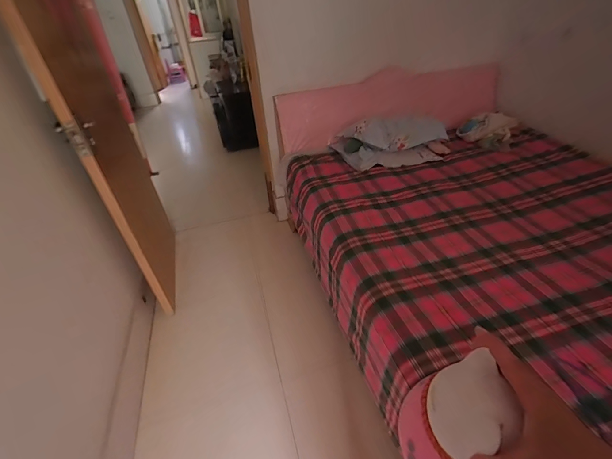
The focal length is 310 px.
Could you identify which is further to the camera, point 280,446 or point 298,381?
point 298,381

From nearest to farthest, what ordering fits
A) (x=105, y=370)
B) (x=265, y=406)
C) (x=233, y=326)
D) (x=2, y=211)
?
(x=2, y=211) < (x=105, y=370) < (x=265, y=406) < (x=233, y=326)

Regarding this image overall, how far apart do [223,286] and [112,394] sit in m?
0.74

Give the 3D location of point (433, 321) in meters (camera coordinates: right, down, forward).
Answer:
(0.378, 0.272, 0.905)

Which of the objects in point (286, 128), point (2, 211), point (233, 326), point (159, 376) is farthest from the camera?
point (286, 128)

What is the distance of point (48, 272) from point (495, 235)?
1666mm

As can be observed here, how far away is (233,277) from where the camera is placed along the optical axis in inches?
71.10

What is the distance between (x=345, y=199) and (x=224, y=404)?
103.4 centimetres

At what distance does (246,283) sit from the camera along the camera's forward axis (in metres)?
1.76

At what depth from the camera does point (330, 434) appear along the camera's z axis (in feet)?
3.74

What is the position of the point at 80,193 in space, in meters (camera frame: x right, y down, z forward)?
(-0.885, -0.143, 1.199)

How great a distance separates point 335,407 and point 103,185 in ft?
4.08

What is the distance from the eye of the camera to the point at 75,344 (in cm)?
107.7

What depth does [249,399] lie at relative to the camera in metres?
1.28

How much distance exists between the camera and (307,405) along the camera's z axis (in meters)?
1.22

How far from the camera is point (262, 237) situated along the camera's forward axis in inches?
78.94

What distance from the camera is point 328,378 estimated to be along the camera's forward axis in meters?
1.28

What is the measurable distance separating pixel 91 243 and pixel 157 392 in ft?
2.27

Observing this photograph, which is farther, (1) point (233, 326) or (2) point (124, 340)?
(1) point (233, 326)

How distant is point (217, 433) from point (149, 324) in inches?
26.60

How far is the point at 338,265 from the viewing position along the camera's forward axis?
1.22 m

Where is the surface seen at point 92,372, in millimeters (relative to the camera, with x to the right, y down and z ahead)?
(-751, 504, 1073)
